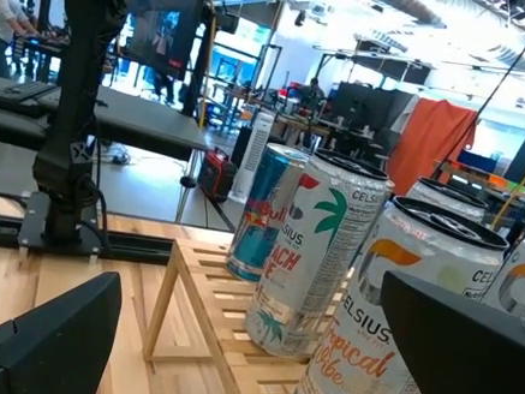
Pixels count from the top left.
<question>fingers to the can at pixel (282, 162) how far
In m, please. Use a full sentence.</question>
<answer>The Euclidean distance from the gripper fingertips to the can at pixel (282, 162) is 0.258 meters.</answer>
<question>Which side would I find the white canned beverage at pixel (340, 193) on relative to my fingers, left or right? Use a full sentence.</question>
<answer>To bring the tool in line with the white canned beverage at pixel (340, 193), nudge it right.</answer>
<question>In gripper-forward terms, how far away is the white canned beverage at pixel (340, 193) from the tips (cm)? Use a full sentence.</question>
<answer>Along where the gripper points, the separation between its tips and the white canned beverage at pixel (340, 193) is 14.9 centimeters.</answer>
